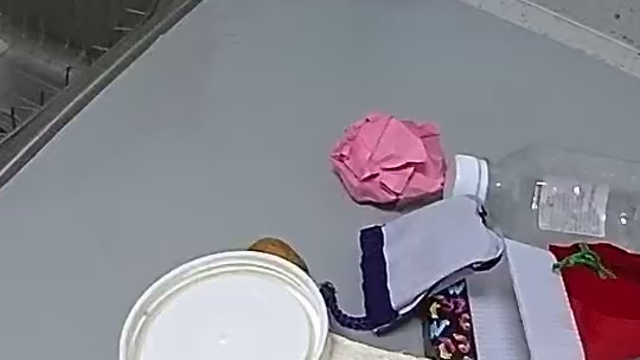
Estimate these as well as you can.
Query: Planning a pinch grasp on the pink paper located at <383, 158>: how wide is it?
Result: about 6.2 centimetres
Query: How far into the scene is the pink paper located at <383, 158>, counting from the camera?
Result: about 40.3 centimetres
